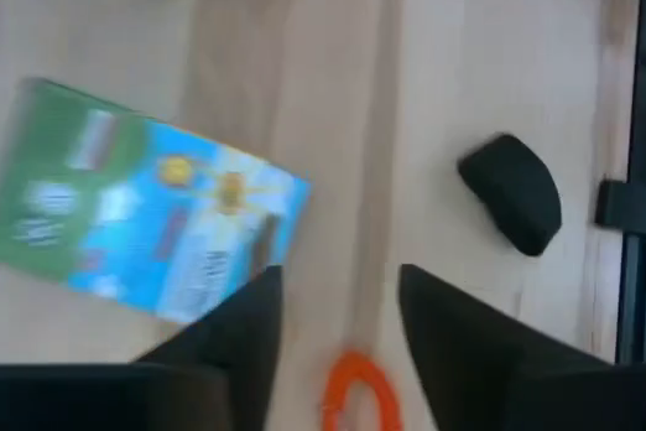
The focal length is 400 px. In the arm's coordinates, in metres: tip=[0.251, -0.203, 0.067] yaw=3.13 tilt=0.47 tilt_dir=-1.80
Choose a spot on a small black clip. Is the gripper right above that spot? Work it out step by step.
Small black clip: at (511, 192)
Where the gripper would land: (311, 271)
Offset right in the picture ≈ 0.090 m
Offset up in the picture ≈ 0.036 m
Picture right, in the arm's axes = (cos(yaw), sin(yaw)) = (cos(3.13), sin(3.13)) = (-1.000, 0.012)
Picture up, in the arm's axes = (-sin(yaw), cos(yaw)) = (-0.012, -1.000)
Move = offset right * picture right + offset up * picture up = 0.090 * (-1.000, 0.012) + 0.036 * (-0.012, -1.000) = (-0.090, -0.035) m
New position = tip + move = (0.251, -0.203) + (-0.090, -0.035) = (0.161, -0.238) m
Length of the move = sqrt((-0.090)^2 + (-0.035)^2) = 0.097 m
Lined up (within 0.02 m)? 0.097 >= 0.02, so no
